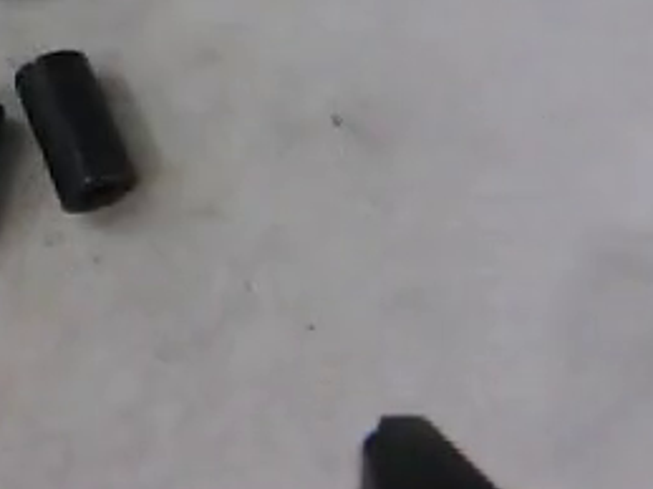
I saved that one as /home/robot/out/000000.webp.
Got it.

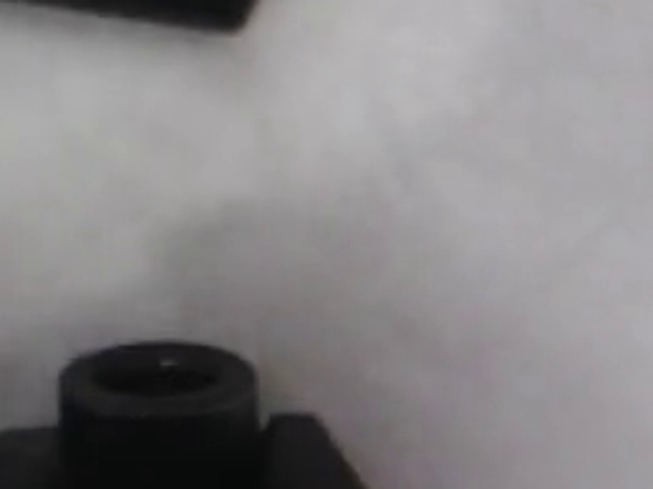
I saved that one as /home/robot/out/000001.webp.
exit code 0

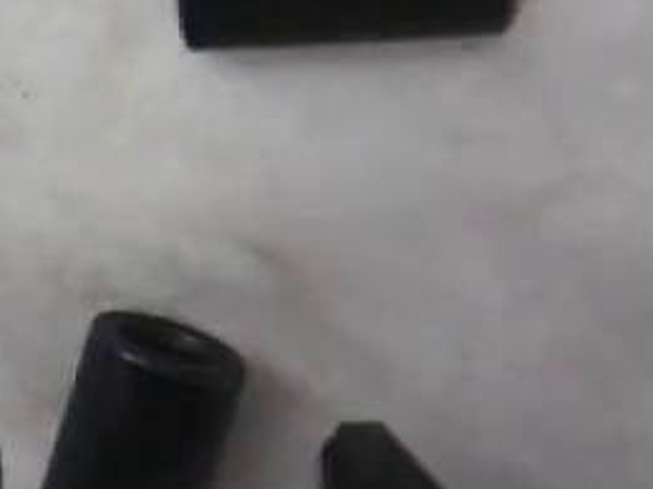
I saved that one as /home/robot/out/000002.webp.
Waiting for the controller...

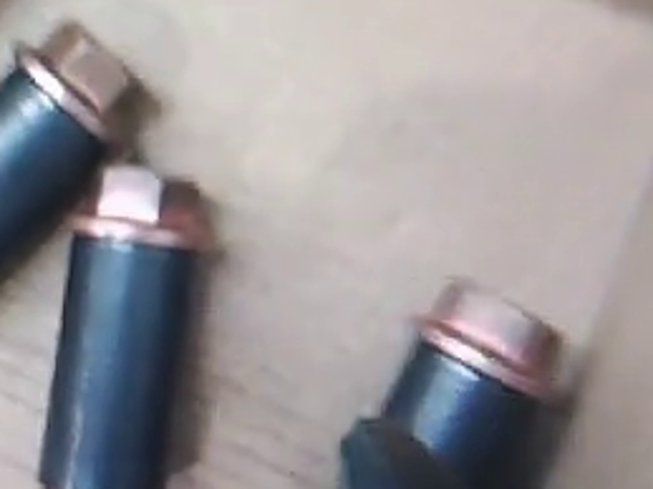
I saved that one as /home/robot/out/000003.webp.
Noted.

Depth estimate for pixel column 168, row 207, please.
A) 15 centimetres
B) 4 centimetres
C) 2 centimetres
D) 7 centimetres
A) 15 centimetres
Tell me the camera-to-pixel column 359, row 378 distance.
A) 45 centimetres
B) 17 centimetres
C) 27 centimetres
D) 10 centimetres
B) 17 centimetres
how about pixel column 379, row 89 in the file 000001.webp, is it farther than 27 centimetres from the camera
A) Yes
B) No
B) No
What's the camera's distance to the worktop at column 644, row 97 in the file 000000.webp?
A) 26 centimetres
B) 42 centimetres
A) 26 centimetres
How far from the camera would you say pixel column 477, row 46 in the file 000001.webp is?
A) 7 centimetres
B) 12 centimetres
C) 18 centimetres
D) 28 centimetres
B) 12 centimetres
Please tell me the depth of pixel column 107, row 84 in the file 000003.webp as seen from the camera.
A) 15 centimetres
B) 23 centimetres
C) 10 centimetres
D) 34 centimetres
A) 15 centimetres
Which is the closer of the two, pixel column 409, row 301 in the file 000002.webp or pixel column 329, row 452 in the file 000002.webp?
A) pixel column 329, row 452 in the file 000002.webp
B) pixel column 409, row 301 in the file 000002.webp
A) pixel column 329, row 452 in the file 000002.webp
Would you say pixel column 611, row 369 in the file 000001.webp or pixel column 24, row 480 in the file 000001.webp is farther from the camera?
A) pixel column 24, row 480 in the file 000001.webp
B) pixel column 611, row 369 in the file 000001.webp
B) pixel column 611, row 369 in the file 000001.webp
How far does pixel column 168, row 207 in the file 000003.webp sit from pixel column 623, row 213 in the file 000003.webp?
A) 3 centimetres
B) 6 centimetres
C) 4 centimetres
B) 6 centimetres
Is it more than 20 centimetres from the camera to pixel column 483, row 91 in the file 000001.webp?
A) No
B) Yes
A) No
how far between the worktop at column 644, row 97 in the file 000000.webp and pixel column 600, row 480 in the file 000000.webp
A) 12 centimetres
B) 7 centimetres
B) 7 centimetres
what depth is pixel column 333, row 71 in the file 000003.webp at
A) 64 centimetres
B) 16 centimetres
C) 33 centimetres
B) 16 centimetres
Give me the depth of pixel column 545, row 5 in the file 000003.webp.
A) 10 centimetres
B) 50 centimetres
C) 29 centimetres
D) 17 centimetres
D) 17 centimetres
